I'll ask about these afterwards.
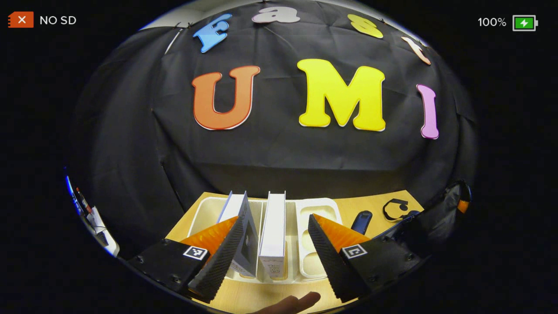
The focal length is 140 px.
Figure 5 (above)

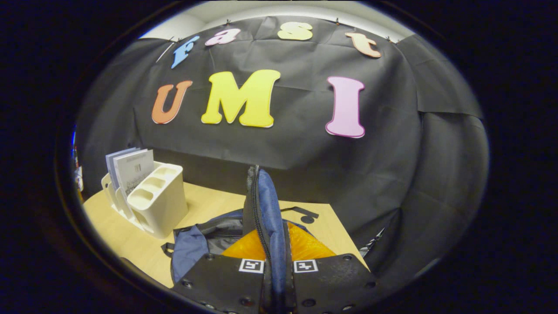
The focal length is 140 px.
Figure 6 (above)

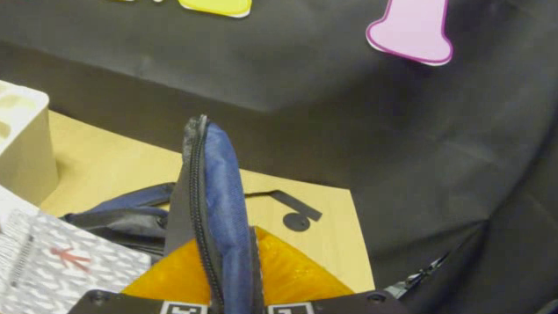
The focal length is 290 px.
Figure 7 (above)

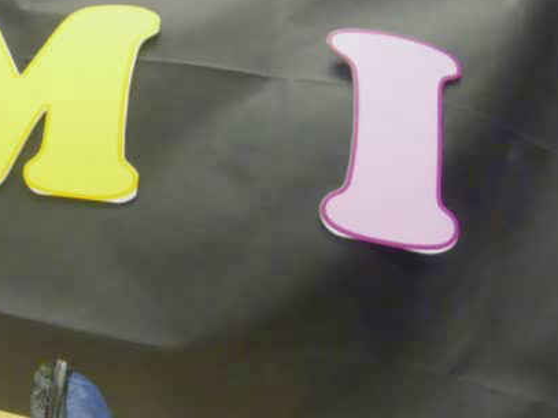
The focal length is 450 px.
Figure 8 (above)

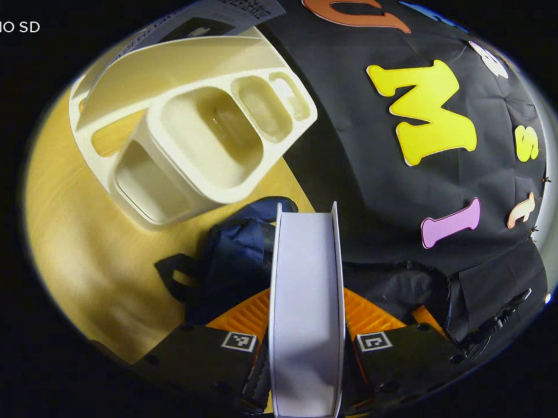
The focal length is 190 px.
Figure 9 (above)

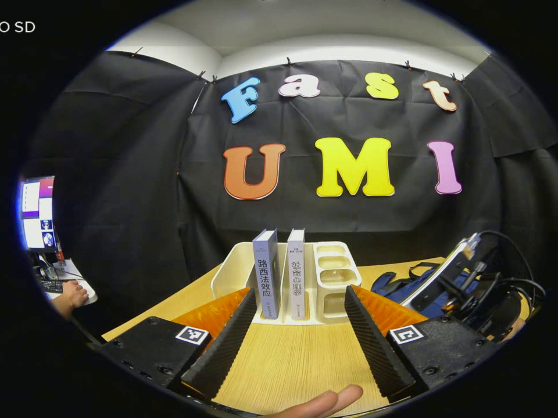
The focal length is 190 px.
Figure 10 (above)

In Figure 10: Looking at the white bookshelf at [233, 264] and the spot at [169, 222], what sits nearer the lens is the white bookshelf at [233, 264].
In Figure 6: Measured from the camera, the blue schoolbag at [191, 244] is 26.8 cm away.
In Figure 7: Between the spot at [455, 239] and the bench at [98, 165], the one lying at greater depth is the spot at [455, 239].
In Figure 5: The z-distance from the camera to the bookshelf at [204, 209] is 31.5 cm.
